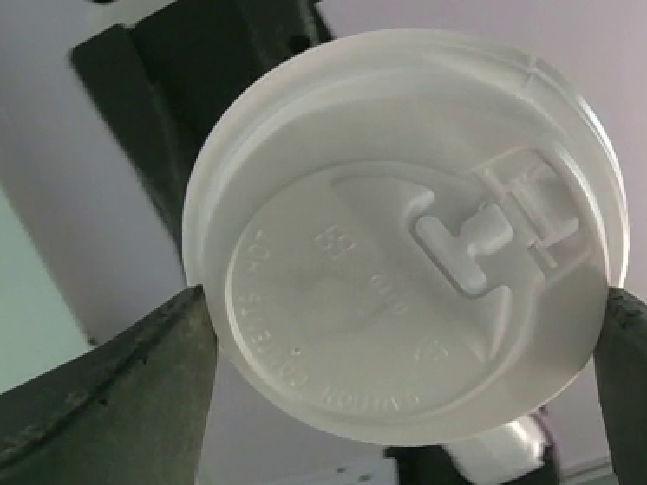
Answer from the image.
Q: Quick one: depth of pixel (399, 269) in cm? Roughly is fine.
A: 14
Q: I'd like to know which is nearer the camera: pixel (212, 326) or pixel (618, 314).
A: pixel (618, 314)
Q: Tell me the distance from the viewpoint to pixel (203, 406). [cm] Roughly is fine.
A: 14
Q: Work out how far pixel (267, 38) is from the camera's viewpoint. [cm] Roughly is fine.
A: 23
